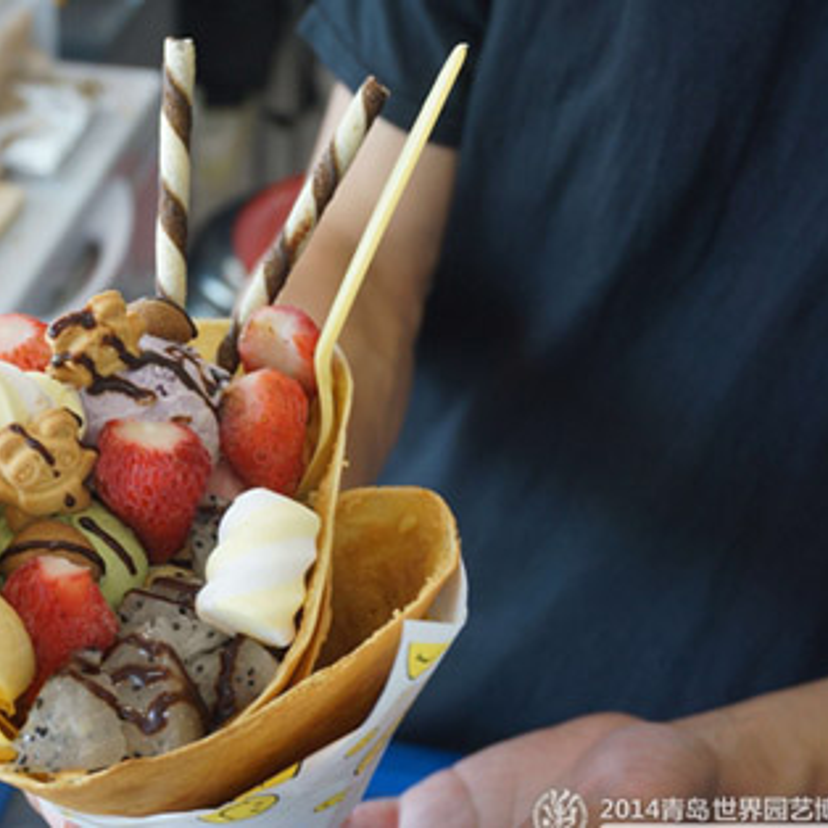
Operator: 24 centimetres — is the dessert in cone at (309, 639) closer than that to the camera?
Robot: No
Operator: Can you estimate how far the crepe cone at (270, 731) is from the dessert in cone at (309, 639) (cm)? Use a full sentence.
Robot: Taking depth into account, the dessert in cone at (309, 639) and the crepe cone at (270, 731) are 3.0 centimetres apart.
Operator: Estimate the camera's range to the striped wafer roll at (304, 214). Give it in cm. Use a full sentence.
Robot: The camera's distance to the striped wafer roll at (304, 214) comes out to 43.2 centimetres.
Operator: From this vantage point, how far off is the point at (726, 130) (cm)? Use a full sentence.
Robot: The distance from the camera to the point at (726, 130) is 53.8 centimetres.
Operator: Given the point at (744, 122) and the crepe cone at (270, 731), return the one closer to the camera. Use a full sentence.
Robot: Of the point at (744, 122) and the crepe cone at (270, 731), the lower depth value goes to the crepe cone at (270, 731).
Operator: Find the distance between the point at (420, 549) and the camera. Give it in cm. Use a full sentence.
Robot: In this image, the depth of the point at (420, 549) is roughly 44.4 centimetres.
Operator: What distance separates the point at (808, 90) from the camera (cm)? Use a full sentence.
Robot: The camera's distance to the point at (808, 90) comes out to 52.5 centimetres.
